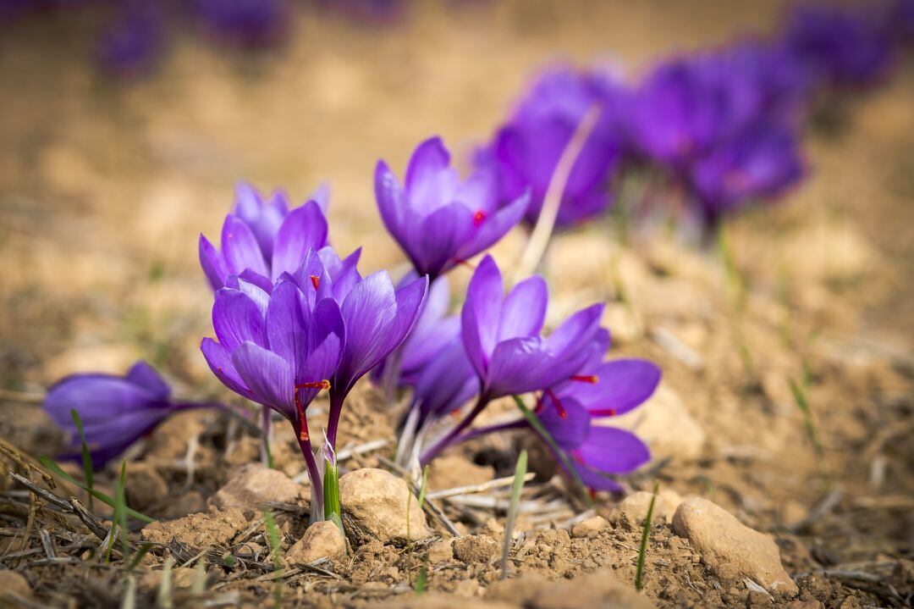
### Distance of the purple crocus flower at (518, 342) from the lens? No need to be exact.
31 centimeters.

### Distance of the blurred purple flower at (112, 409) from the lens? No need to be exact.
36 centimeters.

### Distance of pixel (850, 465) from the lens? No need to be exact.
44 centimeters.

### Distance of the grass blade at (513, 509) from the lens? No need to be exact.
30 centimeters.

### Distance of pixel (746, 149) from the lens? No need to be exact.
63 centimeters.

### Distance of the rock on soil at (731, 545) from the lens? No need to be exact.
32 centimeters.

